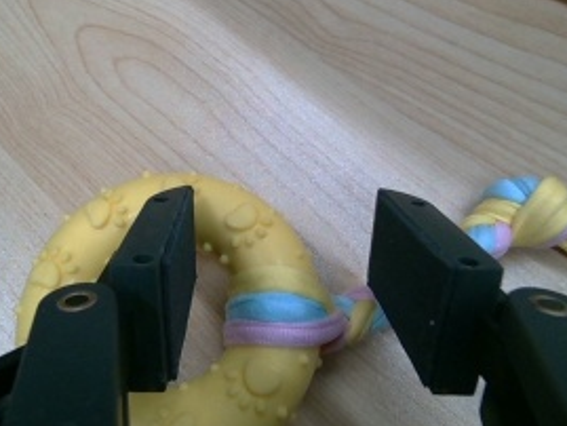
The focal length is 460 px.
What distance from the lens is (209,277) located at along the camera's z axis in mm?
114

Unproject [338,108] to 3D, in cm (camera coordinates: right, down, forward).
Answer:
(1.6, -3.2, 14.1)

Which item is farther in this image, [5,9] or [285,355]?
[5,9]

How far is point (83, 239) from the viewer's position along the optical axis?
0.090m

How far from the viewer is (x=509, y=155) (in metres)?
0.135

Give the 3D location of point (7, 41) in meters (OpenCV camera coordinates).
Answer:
(-0.097, -0.060, 0.152)

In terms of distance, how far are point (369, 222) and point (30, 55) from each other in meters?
0.126

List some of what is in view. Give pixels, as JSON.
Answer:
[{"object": "yellow ring toy", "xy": [237, 393]}]

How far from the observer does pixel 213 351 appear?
0.374 feet

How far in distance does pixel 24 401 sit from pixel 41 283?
0.142 feet

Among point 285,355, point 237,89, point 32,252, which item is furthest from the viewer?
point 237,89

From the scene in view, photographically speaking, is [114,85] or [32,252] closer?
[32,252]

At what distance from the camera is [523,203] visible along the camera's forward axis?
0.112 meters

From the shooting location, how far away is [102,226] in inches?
3.54

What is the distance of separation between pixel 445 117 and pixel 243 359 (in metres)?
0.093

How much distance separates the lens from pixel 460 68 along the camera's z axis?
14.7 centimetres

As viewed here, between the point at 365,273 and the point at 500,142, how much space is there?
0.057 meters

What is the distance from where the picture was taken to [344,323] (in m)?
0.094
